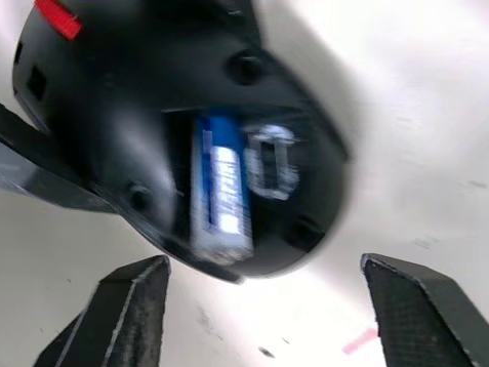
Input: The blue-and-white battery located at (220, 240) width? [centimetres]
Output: approx. 1.4 centimetres
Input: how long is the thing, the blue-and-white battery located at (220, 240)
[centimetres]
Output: approx. 3.8 centimetres
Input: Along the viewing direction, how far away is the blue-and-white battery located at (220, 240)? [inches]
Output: approx. 3.9 inches
